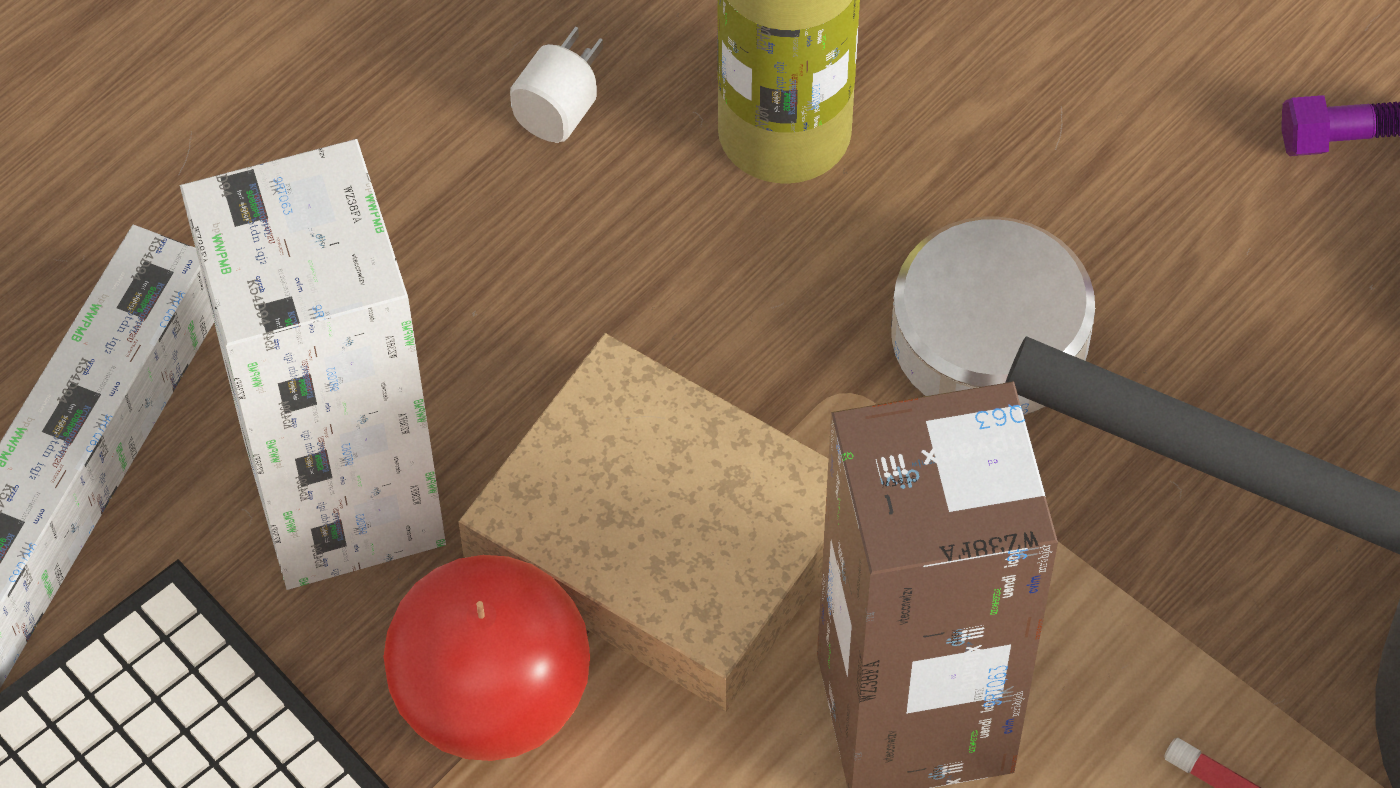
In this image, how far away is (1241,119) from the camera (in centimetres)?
151.2

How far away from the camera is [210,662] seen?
4.468 ft

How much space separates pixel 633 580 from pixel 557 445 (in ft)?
0.23

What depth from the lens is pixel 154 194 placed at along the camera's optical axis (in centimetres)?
149.5

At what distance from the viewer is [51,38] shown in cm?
153.7

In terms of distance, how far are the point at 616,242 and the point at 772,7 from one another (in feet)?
0.49

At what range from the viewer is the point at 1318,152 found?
1488 mm

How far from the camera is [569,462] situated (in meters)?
1.39

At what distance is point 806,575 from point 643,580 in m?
0.07

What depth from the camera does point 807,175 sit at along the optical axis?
149.4 centimetres

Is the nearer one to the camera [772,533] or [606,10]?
[772,533]

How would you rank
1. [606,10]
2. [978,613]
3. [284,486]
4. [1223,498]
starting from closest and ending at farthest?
[978,613] → [284,486] → [1223,498] → [606,10]

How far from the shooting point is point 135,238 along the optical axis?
4.690ft

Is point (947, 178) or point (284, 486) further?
point (947, 178)

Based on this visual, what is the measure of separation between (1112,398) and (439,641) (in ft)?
0.90

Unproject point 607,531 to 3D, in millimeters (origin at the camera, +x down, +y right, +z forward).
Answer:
(56, -38, 1372)

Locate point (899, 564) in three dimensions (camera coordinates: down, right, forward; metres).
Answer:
(0.059, 0.069, 1.174)
